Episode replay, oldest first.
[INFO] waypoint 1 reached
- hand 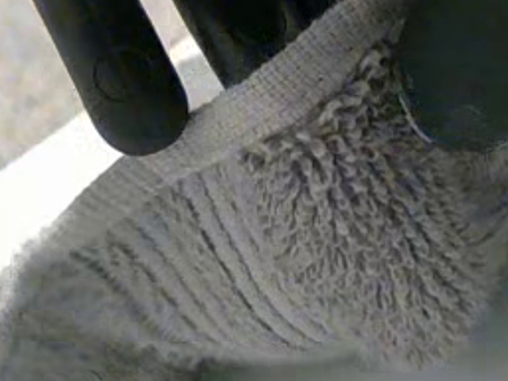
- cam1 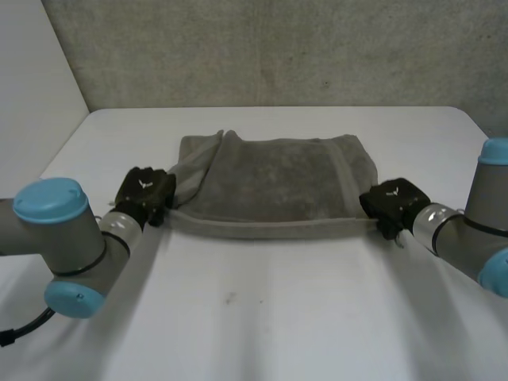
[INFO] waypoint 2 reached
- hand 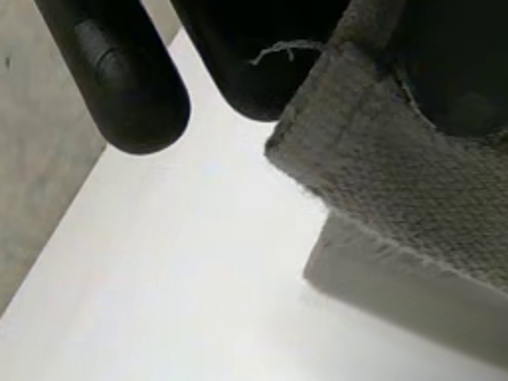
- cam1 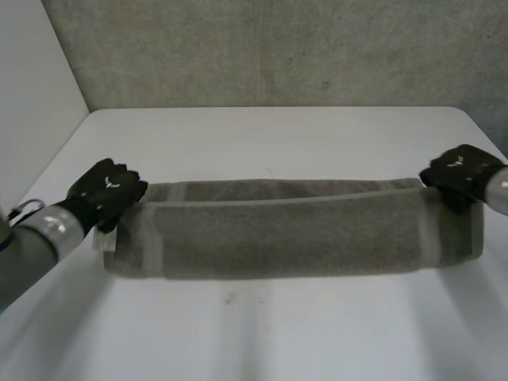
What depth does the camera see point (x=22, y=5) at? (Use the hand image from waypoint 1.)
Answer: 57.7cm.
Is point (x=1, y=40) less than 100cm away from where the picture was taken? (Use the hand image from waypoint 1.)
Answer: Yes.
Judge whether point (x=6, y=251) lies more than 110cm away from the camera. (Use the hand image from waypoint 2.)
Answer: No.
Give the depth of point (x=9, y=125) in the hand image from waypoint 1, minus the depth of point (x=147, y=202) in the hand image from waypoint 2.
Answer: 8.7cm.
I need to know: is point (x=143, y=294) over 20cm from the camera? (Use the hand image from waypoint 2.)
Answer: Yes.
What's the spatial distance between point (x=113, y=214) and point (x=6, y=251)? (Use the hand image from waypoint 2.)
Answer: 13.3cm.
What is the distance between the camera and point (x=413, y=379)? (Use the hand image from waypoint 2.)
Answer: 23.9cm.
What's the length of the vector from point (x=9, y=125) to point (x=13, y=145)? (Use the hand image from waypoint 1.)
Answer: 1.5cm.
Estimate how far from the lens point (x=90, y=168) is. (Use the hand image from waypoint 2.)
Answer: 65.9cm.
